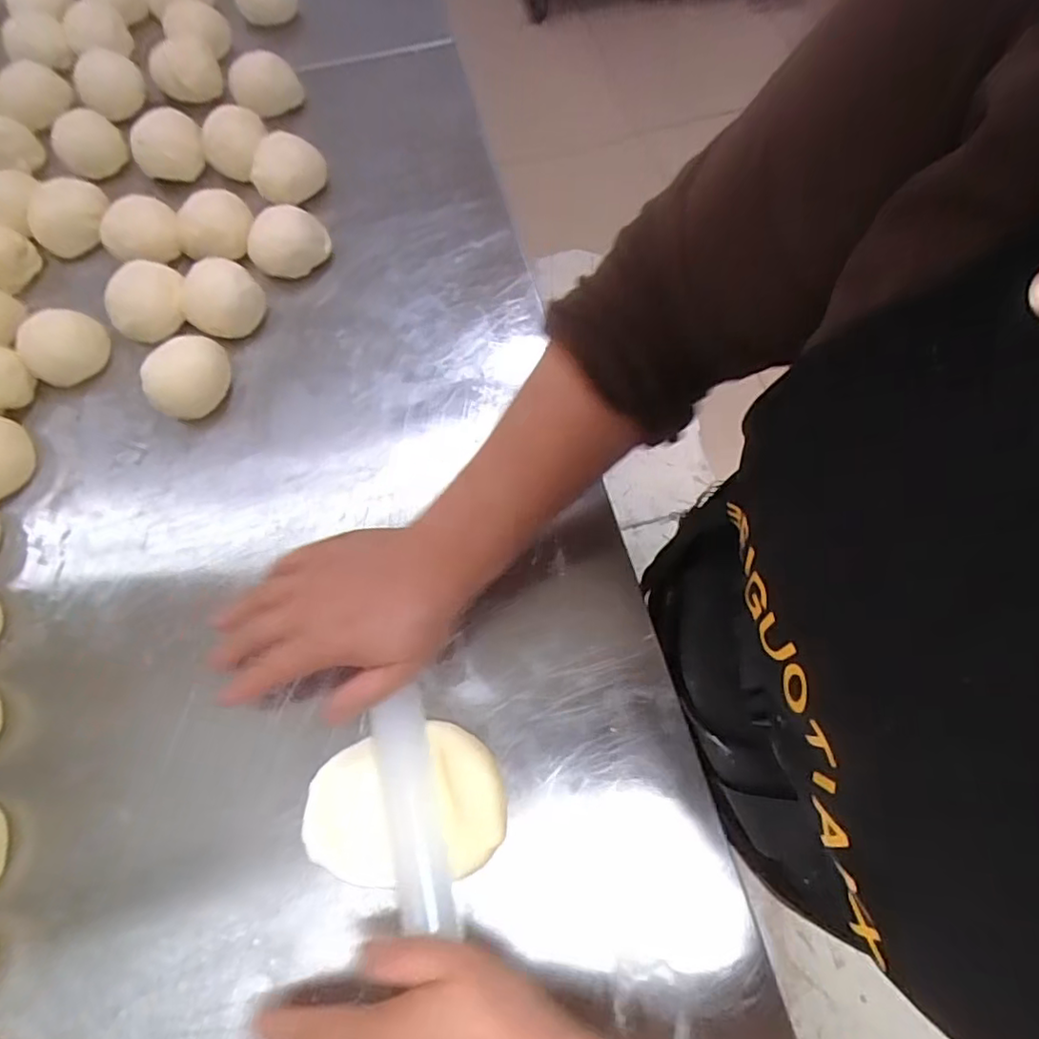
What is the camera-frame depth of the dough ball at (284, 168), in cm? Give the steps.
Edge pixels: (250, 170), (328, 170)
True size parallel to the image plane ≈ 6.8 cm
Apparent size = 328 − 250 = 78 px
Focal length ≈ 610 px
Distance from the camera = focal length × true size ÷ apparent size = 610 × 6.8 ÷ 78 = 53.2 cm
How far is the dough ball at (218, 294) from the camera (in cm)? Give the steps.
Edge pixels: (180, 299), (266, 299)
True size parallel to the image plane ≈ 6.9 cm
Apparent size = 266 − 180 = 86 px
Distance from the camera = focal length × true size ÷ apparent size = 610 × 6.9 ÷ 86 = 48.9 cm
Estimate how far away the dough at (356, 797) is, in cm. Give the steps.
Edge pixels: (304, 806), (506, 804)
True size parallel to the image plane ≈ 11.8 cm
Apparent size = √((506 − 304)² + (806 − 804)²) = 202 px
Distance from the camera = focal length × true size ÷ apparent size = 610 × 11.8 ÷ 202 = 35.6 cm
